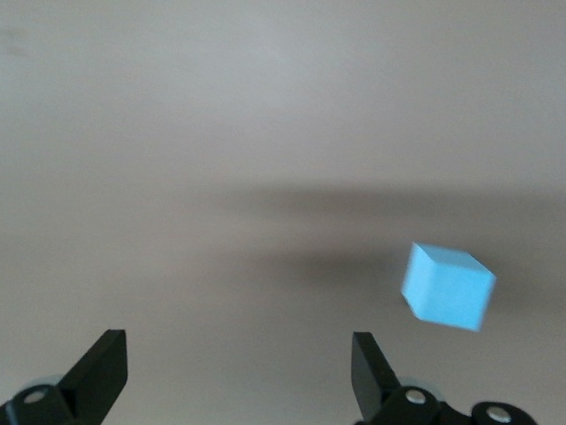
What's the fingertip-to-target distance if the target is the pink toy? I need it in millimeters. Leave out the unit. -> pink toy not found
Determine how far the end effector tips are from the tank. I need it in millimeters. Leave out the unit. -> not found
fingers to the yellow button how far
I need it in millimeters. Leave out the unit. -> not in frame
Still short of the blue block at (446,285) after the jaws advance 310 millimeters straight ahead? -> no
